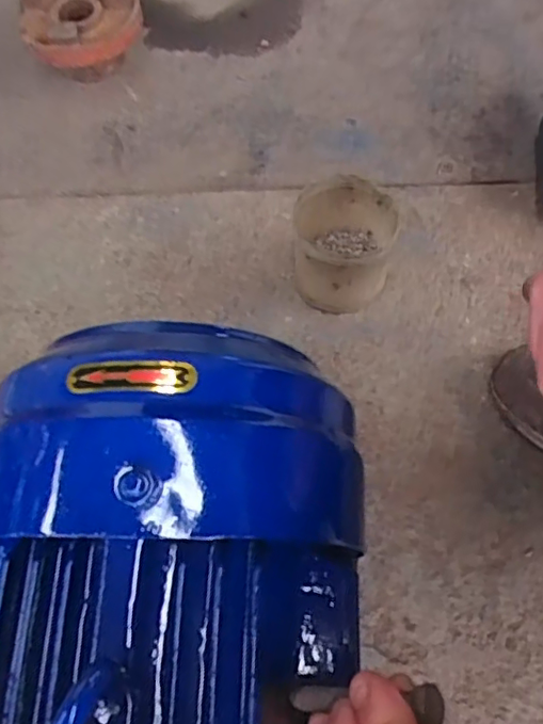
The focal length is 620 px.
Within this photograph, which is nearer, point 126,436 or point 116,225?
point 126,436

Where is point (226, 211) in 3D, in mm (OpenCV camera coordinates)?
(-54, -182, 754)

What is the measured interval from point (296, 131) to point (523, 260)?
33.0 centimetres

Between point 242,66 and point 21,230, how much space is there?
0.38 metres

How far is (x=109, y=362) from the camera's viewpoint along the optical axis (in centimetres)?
28.3

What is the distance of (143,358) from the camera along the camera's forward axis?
284mm

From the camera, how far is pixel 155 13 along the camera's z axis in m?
0.91

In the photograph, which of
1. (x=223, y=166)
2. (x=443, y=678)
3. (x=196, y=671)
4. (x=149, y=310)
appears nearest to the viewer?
(x=196, y=671)

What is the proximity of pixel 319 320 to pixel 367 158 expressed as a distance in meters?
0.24

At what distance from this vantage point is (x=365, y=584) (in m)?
0.57

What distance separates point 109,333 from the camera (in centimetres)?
30.7

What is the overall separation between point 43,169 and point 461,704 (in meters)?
0.76

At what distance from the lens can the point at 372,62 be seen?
2.828 feet

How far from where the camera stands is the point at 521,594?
0.56 metres

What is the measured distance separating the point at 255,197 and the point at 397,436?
1.123 feet

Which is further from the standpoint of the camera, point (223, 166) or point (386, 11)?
point (386, 11)

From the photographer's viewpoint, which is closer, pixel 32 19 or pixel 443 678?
pixel 443 678

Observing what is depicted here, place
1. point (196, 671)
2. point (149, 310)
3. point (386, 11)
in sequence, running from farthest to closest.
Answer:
point (386, 11) → point (149, 310) → point (196, 671)

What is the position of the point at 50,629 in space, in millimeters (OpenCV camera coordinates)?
(-90, 110, 257)

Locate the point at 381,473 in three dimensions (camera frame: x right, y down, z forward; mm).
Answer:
(110, 112, 621)

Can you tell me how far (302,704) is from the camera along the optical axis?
25.1cm

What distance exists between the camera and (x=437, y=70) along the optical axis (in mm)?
835

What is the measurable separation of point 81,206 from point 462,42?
22.14 inches
